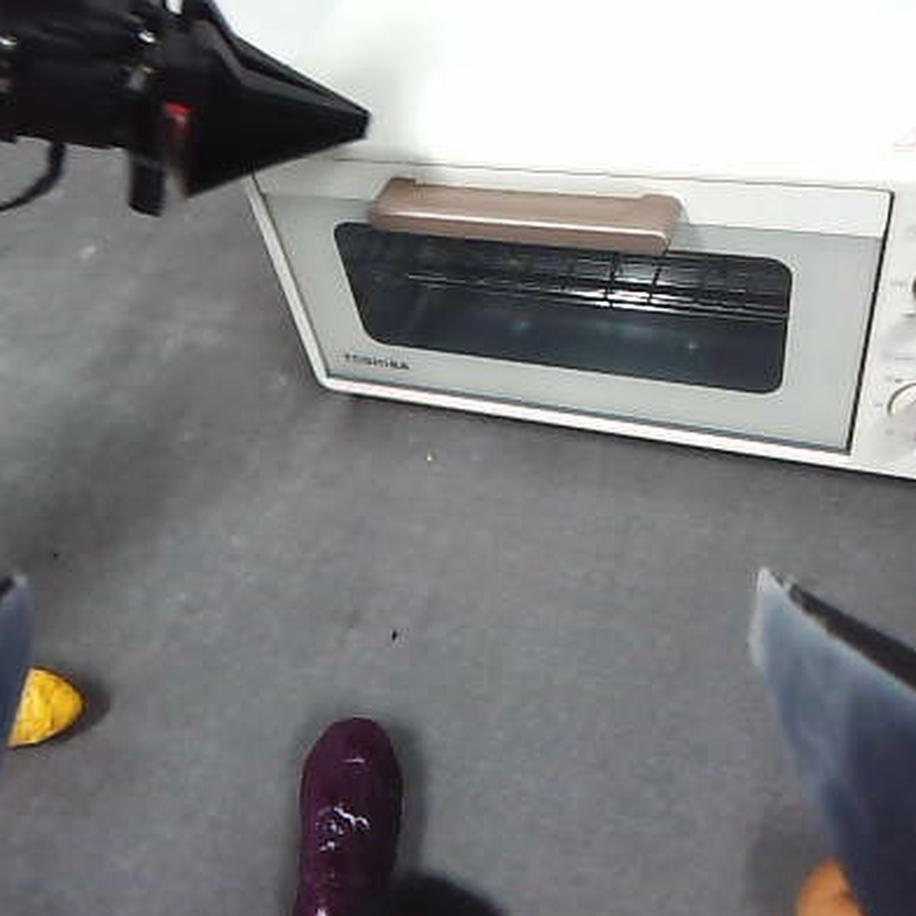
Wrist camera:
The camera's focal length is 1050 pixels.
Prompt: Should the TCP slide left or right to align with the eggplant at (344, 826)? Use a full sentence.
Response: Horizontally, the eggplant at (344, 826) is offset from the gripper to the left.

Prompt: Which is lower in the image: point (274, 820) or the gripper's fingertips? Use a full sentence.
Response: Point (274, 820) is lower in the image.

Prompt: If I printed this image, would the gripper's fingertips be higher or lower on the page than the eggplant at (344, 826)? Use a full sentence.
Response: The gripper's fingertips are higher in the image.

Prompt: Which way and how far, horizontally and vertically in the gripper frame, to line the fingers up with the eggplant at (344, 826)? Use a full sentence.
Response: It's 0.026 metres left and 0.253 metres down in the gripper's frame.

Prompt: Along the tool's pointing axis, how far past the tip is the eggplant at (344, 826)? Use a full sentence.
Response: The remaining forward travel before the fingers are even with the eggplant at (344, 826) is 0.232 metres.

